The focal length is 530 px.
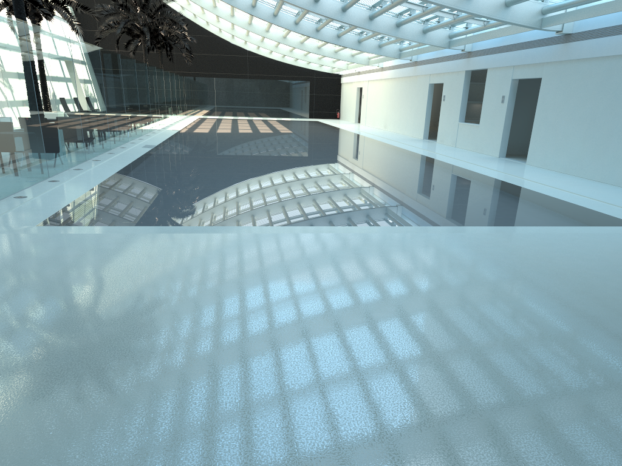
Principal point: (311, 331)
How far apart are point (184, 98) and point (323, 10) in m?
23.7

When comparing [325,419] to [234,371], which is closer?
[325,419]

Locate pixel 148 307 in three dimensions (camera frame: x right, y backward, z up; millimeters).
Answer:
(-1310, -4268, 195)

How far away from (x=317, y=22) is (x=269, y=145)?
8.23 m

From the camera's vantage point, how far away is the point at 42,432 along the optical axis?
8.78ft

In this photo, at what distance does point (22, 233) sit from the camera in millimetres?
6390

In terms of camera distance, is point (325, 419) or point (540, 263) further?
point (540, 263)

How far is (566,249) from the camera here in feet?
21.0

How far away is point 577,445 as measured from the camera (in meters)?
2.72

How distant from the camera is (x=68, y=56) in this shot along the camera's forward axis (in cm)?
1164

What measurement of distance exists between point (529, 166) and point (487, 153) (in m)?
3.16

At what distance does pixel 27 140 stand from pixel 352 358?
8454 millimetres

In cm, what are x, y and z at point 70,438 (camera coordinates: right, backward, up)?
(-120, -264, -53)

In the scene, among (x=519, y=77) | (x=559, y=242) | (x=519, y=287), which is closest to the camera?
(x=519, y=287)

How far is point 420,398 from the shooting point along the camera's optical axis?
10.2ft

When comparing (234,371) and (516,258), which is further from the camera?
(516,258)

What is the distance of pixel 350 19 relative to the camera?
695 inches

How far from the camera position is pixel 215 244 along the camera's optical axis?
6.09m

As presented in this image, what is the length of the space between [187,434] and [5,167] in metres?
7.61

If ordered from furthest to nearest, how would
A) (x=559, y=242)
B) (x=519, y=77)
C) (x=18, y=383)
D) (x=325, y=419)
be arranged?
(x=519, y=77)
(x=559, y=242)
(x=18, y=383)
(x=325, y=419)

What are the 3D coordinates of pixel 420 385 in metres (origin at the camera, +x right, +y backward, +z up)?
(0.67, -3.23, -0.33)

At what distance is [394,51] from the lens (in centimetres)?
2376

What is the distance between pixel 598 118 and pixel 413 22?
8.61 meters
